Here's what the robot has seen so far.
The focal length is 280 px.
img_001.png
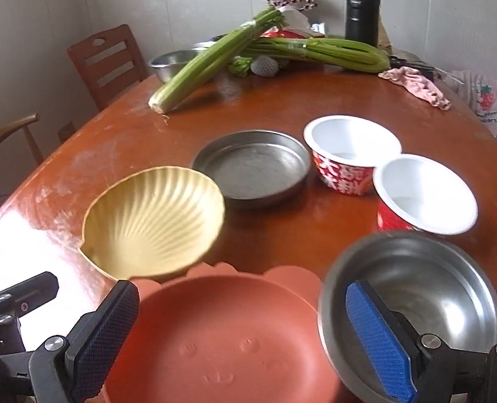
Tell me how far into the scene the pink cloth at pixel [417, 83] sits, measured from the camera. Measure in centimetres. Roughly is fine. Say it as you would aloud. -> Fifty-three centimetres.
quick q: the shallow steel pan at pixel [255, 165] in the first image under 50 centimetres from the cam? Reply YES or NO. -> YES.
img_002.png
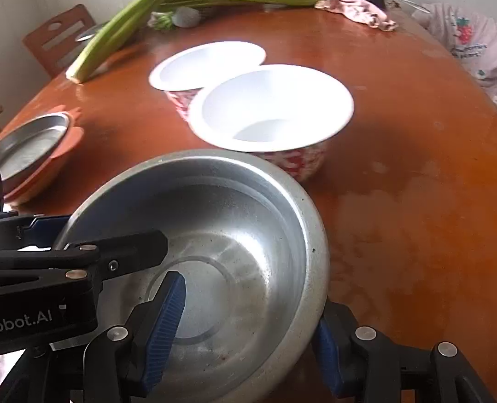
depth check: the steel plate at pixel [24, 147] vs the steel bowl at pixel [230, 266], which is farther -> The steel plate.
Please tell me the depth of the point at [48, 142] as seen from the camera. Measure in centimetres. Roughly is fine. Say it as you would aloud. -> Twenty-eight centimetres.
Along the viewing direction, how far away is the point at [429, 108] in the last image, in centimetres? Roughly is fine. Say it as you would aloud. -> Twenty-five centimetres.
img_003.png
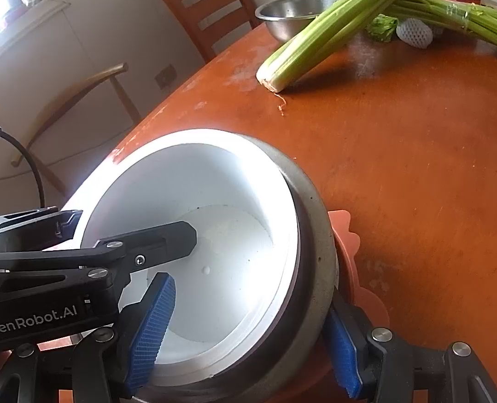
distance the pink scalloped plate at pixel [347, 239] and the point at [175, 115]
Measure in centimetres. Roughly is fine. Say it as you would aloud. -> Thirty-one centimetres.
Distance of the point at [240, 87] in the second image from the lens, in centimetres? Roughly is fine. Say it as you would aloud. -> Twenty-two centimetres.
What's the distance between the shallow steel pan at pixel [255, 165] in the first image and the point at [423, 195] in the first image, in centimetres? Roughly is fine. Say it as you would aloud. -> Twenty centimetres.
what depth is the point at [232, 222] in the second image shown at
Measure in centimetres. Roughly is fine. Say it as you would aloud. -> Sixteen centimetres.
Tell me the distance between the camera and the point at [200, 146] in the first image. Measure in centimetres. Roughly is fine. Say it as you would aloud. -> Forty centimetres.
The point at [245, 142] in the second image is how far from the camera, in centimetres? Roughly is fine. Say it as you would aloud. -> Sixteen centimetres.
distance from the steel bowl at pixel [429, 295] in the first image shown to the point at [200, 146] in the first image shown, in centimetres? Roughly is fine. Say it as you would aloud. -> Thirty-four centimetres.
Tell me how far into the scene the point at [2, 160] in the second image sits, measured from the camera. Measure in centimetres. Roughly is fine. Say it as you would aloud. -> Twenty-six centimetres.
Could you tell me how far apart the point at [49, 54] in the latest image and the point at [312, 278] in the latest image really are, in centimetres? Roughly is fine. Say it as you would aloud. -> One hundred five centimetres.
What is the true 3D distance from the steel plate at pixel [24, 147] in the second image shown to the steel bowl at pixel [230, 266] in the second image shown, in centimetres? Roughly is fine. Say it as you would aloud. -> Thirty-two centimetres.
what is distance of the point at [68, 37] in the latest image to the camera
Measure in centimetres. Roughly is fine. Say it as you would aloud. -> Seventy-two centimetres.
